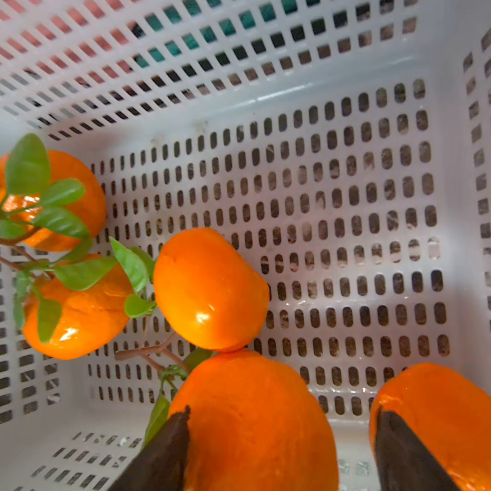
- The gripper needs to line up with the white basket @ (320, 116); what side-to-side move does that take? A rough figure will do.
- right: 2 centimetres
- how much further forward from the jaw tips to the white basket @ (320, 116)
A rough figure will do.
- 13 centimetres
